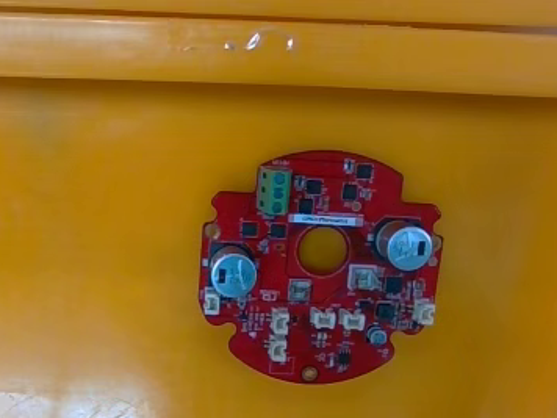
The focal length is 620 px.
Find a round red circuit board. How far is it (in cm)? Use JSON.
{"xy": [316, 265], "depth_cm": 23.4}
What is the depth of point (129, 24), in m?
0.147
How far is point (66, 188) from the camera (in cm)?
22.8
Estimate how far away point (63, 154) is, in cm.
22.3
